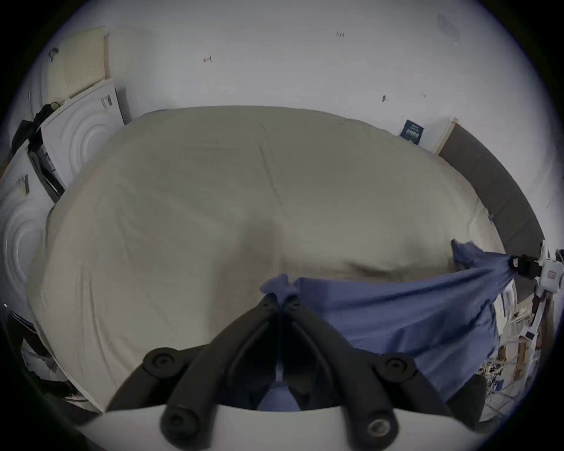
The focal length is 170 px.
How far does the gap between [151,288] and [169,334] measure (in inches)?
2.73

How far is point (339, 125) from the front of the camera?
2.054 feet

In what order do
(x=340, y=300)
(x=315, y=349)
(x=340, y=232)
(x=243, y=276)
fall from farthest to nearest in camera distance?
(x=340, y=232), (x=243, y=276), (x=340, y=300), (x=315, y=349)

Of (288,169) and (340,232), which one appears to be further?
(288,169)

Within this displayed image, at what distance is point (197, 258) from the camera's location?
0.210 meters

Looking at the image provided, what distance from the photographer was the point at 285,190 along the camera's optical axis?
30.7cm

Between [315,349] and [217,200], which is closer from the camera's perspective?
[315,349]

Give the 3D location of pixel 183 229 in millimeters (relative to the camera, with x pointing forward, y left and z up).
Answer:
(233, 155, -6)

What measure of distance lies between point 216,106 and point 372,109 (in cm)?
88.7

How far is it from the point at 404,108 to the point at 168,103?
1.443 metres

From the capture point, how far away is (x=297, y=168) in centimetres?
35.4

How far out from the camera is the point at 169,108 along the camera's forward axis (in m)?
0.697

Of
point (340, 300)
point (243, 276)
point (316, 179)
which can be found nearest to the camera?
point (340, 300)

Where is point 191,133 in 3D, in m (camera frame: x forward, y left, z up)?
(0.446, 0.301, 0.310)

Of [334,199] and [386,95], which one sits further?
[386,95]

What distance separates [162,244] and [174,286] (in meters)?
0.073

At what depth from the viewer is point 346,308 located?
0.518 feet

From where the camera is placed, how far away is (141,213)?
0.240m

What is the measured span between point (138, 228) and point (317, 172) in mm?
379

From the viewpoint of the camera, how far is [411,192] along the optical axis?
1.235 ft

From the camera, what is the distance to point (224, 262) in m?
0.213

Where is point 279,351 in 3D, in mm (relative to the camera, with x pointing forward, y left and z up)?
(82, 2, -76)

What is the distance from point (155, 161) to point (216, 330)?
1.408 feet
